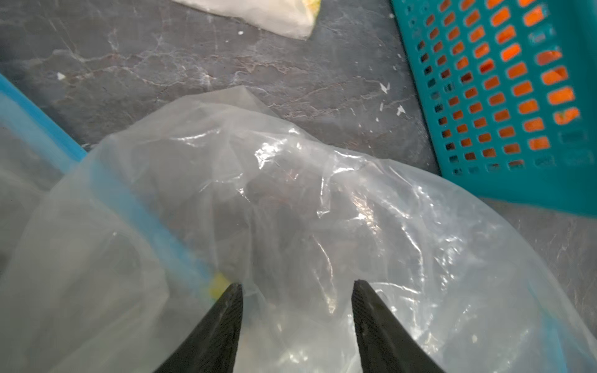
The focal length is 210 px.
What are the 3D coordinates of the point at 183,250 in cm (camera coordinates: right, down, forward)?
(-5.9, 3.5, 10.8)

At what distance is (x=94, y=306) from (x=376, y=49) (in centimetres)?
24.3

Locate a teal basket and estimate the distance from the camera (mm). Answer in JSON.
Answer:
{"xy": [517, 181], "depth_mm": 141}

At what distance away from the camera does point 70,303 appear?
90 mm

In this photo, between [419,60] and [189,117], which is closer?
[189,117]

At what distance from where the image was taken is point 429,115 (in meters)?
0.186

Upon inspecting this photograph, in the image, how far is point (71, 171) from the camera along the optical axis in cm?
9.5

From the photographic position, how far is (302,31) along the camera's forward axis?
14.9cm

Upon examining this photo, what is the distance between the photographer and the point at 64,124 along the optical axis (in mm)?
97

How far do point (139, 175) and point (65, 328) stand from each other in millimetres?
66

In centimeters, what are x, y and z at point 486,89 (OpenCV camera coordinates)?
(12.9, -5.7, 14.2)

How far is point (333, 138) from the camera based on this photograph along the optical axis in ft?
0.502

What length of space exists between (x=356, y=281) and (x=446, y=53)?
174 mm

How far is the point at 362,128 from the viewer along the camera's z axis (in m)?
0.165

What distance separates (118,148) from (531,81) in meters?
0.229

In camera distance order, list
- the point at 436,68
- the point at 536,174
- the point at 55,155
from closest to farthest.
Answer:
the point at 55,155
the point at 536,174
the point at 436,68

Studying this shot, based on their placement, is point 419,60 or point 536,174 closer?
point 536,174

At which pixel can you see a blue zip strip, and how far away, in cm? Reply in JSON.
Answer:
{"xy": [133, 209], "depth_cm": 10.2}

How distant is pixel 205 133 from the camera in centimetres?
11.9
